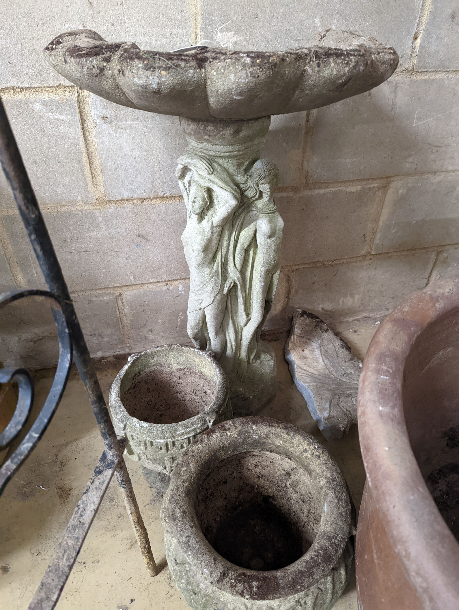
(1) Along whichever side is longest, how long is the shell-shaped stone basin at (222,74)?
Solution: approx. 18.9 inches
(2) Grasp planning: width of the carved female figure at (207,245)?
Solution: approx. 3.3 inches
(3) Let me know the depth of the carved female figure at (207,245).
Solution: approx. 37.6 inches
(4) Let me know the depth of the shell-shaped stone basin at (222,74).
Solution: approx. 26.3 inches
